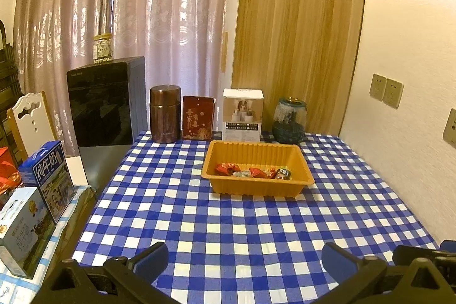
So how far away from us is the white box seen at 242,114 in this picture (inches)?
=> about 30.1 in
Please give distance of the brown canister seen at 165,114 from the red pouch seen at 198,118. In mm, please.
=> about 119 mm
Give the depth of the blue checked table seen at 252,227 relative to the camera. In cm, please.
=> about 50.9 cm
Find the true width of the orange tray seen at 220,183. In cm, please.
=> about 27.8 cm
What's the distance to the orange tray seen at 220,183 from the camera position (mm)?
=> about 568 mm
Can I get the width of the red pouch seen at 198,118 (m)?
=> about 0.109 m
